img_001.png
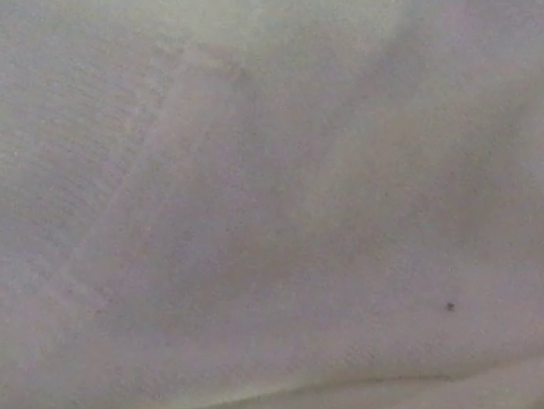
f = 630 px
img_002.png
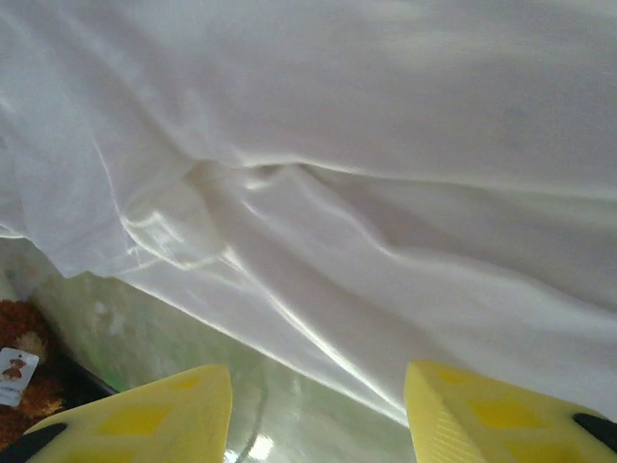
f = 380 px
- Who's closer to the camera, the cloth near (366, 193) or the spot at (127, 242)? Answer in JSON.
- {"value": "cloth near (366, 193)"}
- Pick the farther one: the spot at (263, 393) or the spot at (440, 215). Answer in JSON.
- {"value": "spot at (263, 393)"}
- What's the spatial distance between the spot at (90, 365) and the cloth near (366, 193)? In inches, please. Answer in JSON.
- {"value_in": 14.4}
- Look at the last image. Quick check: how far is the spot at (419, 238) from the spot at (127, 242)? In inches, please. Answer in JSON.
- {"value_in": 6.8}
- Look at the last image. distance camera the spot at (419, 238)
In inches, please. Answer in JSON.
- {"value_in": 5.0}
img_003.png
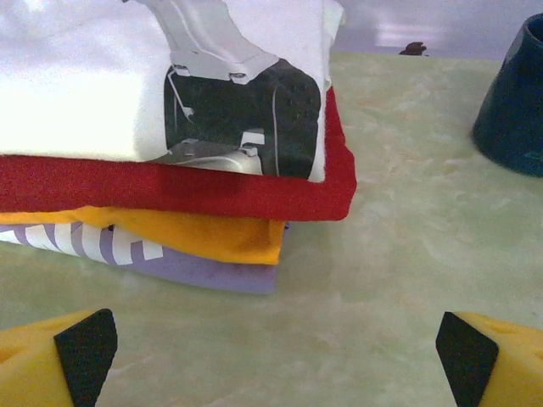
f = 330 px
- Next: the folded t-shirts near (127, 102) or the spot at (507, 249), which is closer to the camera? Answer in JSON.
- {"value": "folded t-shirts near (127, 102)"}
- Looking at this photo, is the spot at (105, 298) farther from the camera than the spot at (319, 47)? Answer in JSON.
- {"value": true}
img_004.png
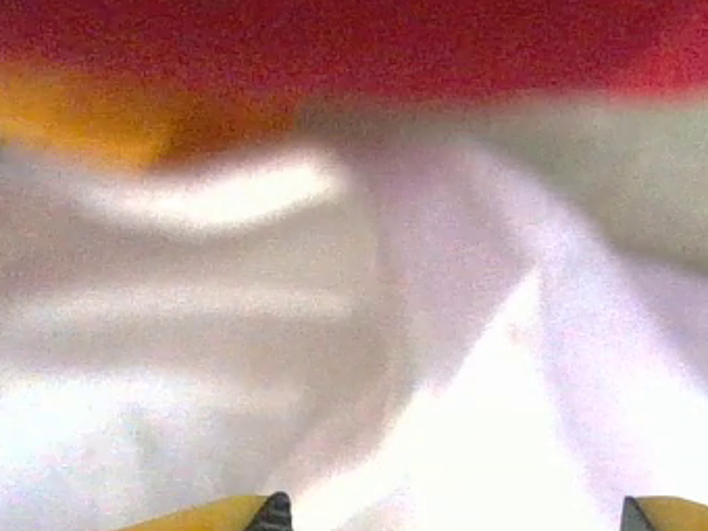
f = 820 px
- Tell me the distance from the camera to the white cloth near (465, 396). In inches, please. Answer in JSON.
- {"value_in": 5.9}
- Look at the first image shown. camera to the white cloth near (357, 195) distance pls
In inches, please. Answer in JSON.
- {"value_in": 3.2}
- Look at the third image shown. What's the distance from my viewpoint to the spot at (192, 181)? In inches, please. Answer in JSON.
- {"value_in": 5.9}
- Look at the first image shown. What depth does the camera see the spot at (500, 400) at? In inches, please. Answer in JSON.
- {"value_in": 3.2}
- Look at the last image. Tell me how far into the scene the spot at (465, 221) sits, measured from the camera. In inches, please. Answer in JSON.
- {"value_in": 5.4}
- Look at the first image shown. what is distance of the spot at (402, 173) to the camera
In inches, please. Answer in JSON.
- {"value_in": 3.2}
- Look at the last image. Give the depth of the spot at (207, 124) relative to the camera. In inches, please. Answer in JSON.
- {"value_in": 3.6}
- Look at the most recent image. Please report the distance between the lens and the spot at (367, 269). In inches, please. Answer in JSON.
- {"value_in": 5.4}
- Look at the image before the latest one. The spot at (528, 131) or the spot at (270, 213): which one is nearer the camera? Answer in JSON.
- {"value": "spot at (270, 213)"}
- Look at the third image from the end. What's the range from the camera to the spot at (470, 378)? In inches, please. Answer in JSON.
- {"value_in": 3.1}
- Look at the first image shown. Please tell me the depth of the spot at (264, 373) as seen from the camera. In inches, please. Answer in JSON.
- {"value_in": 3.2}
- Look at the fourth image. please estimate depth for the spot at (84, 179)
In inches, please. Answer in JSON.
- {"value_in": 4.6}
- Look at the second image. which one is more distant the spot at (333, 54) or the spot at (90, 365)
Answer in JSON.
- {"value": "spot at (90, 365)"}
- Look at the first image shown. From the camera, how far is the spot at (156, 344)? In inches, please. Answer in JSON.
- {"value_in": 3.2}
